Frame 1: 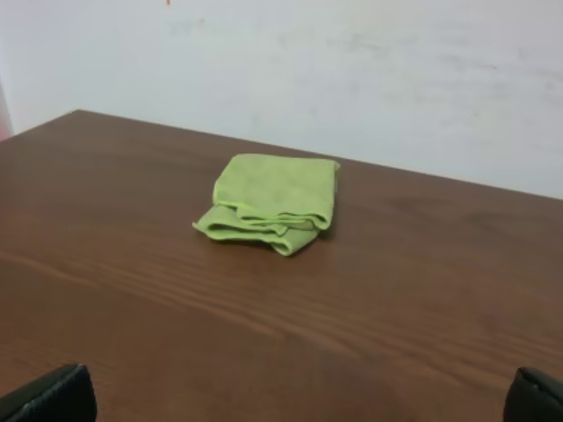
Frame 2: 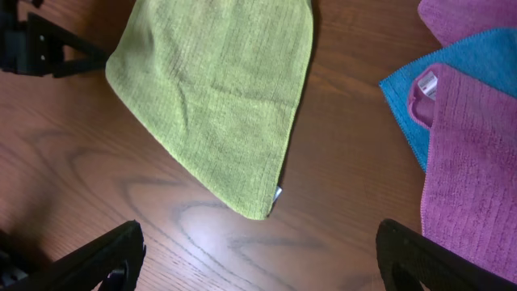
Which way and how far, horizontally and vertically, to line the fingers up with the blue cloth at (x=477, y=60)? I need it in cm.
23.0 right, then 3.8 up

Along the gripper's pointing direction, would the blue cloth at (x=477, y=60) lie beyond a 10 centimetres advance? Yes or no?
Yes

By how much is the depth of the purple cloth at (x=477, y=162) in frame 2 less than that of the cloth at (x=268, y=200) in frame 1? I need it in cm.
19.2

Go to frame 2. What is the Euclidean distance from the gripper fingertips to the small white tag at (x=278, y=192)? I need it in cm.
23.4

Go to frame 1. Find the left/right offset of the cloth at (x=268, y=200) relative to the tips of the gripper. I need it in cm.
2.6 left

